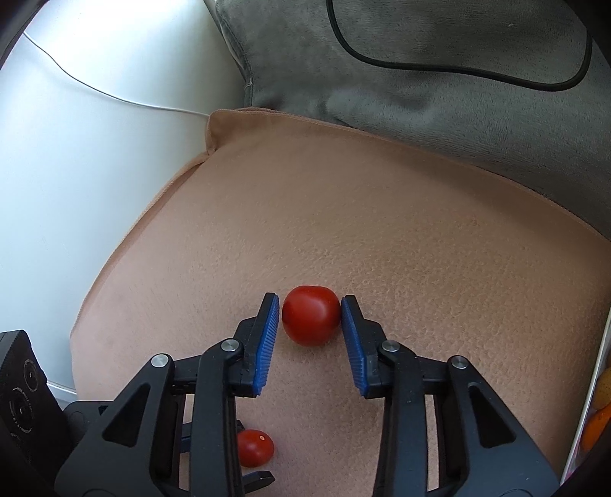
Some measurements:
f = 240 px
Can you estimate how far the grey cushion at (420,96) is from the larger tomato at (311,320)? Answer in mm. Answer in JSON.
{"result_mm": 161}
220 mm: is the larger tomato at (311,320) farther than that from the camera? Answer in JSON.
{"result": false}
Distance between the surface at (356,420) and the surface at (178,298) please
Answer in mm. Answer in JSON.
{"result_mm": 157}
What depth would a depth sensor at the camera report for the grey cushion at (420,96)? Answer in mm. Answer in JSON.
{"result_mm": 128}
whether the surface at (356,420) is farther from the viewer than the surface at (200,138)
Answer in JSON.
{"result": false}
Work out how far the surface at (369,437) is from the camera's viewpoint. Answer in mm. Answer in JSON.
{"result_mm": 85}
